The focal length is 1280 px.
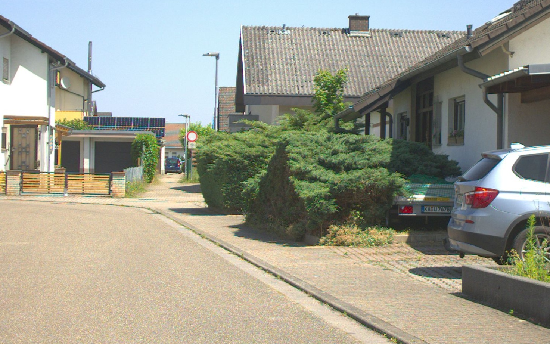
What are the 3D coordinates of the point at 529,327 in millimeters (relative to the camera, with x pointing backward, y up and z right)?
(-11765, -1418, 2345)

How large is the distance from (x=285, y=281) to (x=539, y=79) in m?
5.99

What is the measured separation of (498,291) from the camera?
13396 mm

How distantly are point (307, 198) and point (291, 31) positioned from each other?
106ft

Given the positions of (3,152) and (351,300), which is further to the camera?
(3,152)

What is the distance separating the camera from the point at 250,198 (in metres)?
33.1

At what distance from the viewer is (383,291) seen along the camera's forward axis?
48.9 ft

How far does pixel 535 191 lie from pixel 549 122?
666 cm

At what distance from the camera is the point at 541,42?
22114 mm

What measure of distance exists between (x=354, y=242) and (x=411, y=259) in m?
3.03

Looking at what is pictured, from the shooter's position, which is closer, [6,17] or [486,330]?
[486,330]

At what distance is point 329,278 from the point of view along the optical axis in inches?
650

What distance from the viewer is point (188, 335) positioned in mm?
11199

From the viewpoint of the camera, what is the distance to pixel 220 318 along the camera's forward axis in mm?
12372

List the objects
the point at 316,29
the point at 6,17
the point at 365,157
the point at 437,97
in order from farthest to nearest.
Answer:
the point at 316,29 > the point at 6,17 > the point at 437,97 > the point at 365,157

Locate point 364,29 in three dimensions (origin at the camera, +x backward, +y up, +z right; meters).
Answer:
(-55.62, 6.16, 3.90)

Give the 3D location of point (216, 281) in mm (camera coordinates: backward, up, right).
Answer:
(-16074, -1360, -734)

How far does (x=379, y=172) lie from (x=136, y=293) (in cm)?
851

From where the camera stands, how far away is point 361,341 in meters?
11.2

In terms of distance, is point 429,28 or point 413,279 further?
point 429,28

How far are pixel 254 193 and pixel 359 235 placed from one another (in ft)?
22.4

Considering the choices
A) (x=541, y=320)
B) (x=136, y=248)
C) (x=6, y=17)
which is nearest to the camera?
(x=541, y=320)

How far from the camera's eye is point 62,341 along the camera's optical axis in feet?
34.2
